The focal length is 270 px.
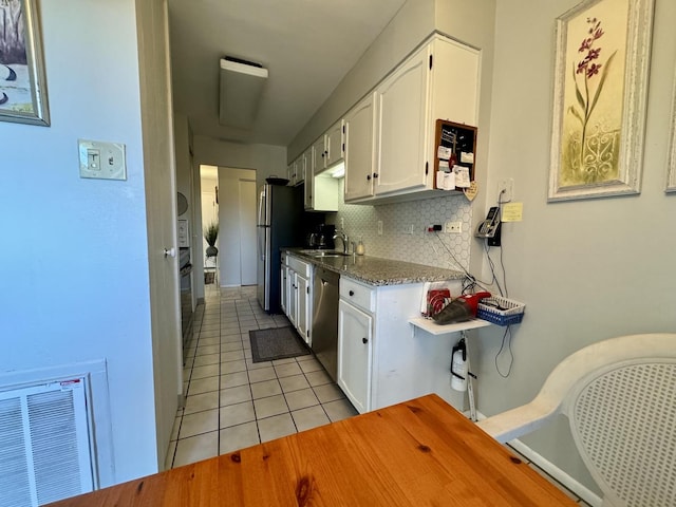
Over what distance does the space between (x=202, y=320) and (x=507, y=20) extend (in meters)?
3.96

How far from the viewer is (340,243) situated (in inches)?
143

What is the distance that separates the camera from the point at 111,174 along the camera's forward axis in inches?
39.7

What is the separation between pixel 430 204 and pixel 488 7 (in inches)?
45.2

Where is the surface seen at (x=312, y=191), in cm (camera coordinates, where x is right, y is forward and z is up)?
(-32, 340, 77)

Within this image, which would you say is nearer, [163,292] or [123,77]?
[123,77]

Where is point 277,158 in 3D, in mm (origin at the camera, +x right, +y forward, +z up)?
(-1050, 4746, 1635)

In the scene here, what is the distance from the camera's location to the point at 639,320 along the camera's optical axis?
1.07 metres

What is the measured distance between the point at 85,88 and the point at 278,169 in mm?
3903

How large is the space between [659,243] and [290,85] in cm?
291

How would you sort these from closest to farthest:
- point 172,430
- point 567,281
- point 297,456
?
point 297,456, point 567,281, point 172,430

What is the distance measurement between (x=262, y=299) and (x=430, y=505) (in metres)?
3.73

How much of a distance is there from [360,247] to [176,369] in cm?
187

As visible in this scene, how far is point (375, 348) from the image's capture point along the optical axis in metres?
1.49

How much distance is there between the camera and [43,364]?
3.13 ft

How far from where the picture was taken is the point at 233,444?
1522 mm

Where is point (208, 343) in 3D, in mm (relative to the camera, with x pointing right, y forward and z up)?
(-1326, 2812, -925)

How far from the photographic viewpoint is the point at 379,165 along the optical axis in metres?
2.00

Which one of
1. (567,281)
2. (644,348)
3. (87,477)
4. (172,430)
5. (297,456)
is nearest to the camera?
(297,456)

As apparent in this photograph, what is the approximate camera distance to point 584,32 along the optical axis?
1.19 metres

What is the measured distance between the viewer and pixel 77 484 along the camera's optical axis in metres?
0.97

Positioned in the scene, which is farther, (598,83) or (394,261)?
(394,261)

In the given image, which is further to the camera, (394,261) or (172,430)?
(394,261)
